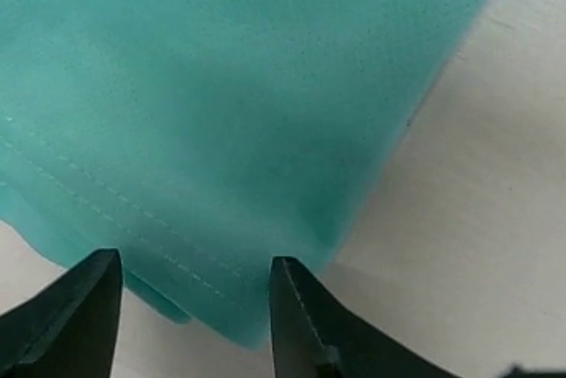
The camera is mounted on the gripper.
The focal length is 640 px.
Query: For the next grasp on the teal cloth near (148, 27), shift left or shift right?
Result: left
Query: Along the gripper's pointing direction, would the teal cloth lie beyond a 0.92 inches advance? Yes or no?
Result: yes
